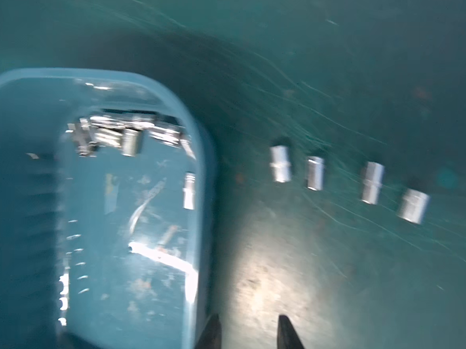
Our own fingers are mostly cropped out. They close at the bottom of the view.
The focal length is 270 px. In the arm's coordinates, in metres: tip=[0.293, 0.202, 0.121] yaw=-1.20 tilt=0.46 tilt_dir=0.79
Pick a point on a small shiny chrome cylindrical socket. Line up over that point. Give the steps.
Small shiny chrome cylindrical socket: pixel (373, 173)
Spot straight below the gripper: (270, 254)
Offset right in the picture ~ 0.069 m
Offset up in the picture ~ 0.057 m
Picture right, in the arm's axes = (cos(yaw), sin(yaw)) = (cos(-1.20), sin(-1.20)) = (0.362, -0.932)
Picture up, in the arm's axes = (-sin(yaw), cos(yaw)) = (0.932, 0.362)
Move = offset right * picture right + offset up * picture up = 0.069 * (0.362, -0.932) + 0.057 * (0.932, 0.362) = (0.078, -0.044) m
Target = tip + move = (0.293, 0.202) + (0.078, -0.044) = (0.371, 0.158) m
Length of the move = sqrt(0.078**2 + (-0.044)**2) = 0.090 m
Lined up before the move (within 0.02 m)? 0.090 >= 0.02, so no
